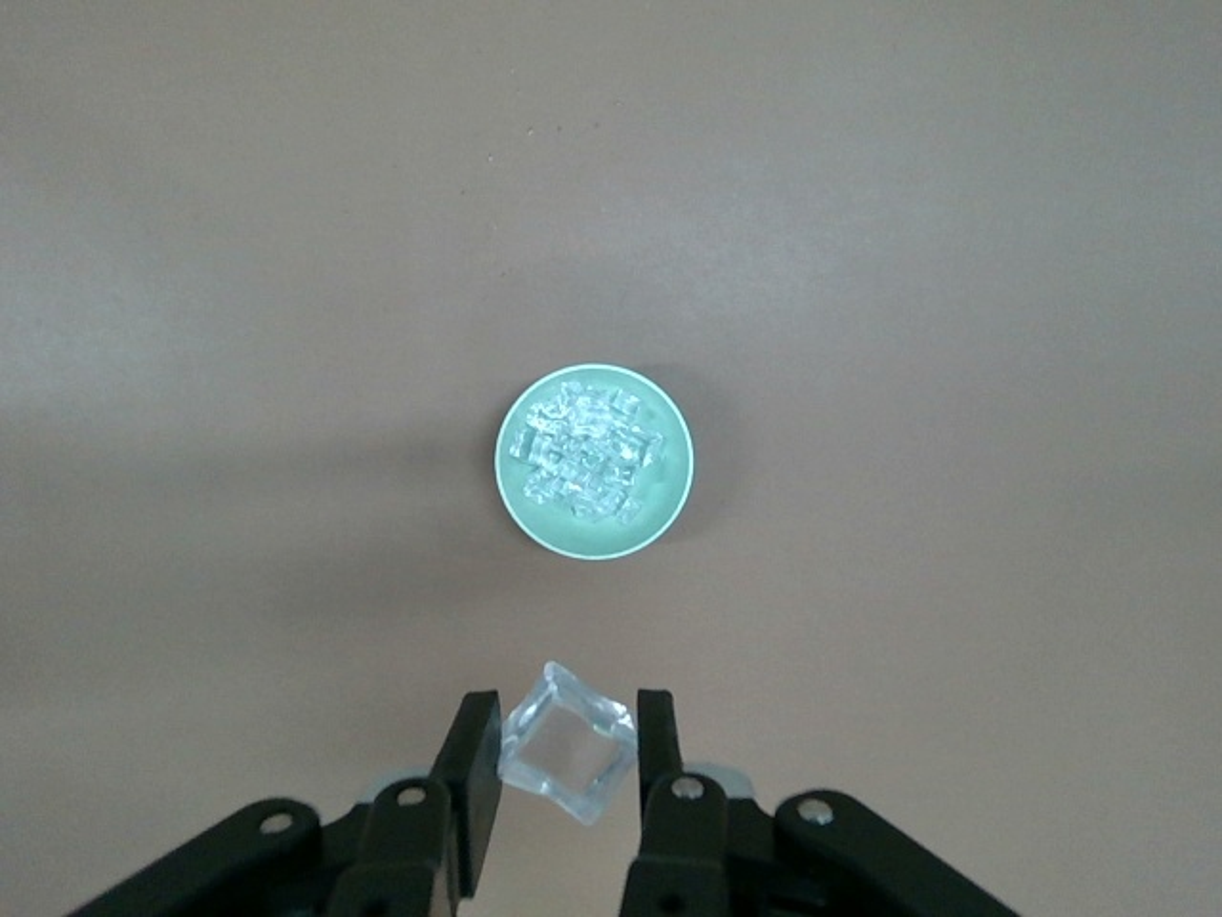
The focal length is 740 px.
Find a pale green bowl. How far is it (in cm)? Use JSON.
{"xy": [663, 486], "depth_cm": 53.3}
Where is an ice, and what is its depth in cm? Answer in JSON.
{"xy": [566, 740], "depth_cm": 17.5}
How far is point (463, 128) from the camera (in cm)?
51.6
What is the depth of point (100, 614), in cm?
57.3
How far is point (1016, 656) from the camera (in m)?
0.583
